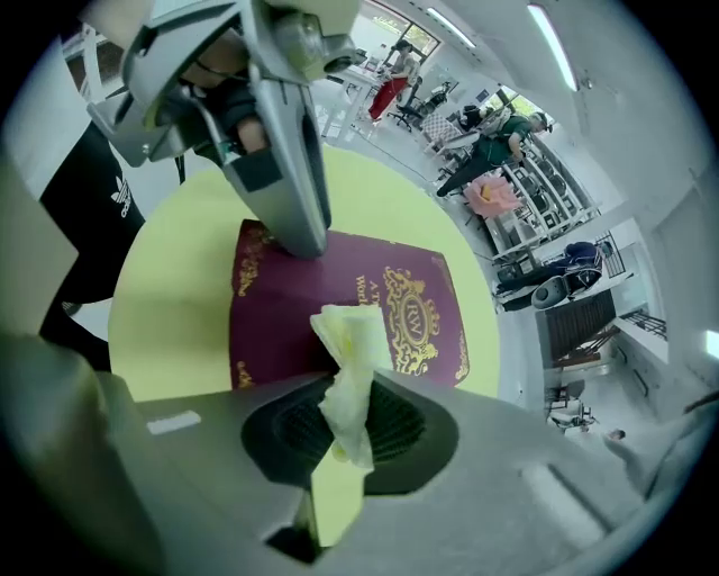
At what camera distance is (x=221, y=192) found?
0.142m

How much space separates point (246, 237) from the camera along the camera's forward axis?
102 millimetres

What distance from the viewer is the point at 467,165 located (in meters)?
1.464

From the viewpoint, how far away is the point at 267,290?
0.099 meters

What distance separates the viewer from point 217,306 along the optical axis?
115mm

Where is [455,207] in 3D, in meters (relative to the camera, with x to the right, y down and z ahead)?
(1.529, -1.162, 2.246)

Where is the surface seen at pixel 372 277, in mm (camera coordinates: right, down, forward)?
(14, -5, 139)

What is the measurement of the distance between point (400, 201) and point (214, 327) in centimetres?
31.3

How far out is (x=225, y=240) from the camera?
132 millimetres

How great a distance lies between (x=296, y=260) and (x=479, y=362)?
32.0cm

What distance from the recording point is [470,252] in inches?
13.40

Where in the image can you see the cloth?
(351, 339)

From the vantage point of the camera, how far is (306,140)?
0.316 ft

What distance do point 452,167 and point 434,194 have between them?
133.6 cm

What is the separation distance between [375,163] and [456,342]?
0.331 m

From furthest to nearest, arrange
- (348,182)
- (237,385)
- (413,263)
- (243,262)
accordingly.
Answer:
(348,182) → (413,263) → (243,262) → (237,385)

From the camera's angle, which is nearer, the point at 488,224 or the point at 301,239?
the point at 301,239

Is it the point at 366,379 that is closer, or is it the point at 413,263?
the point at 366,379
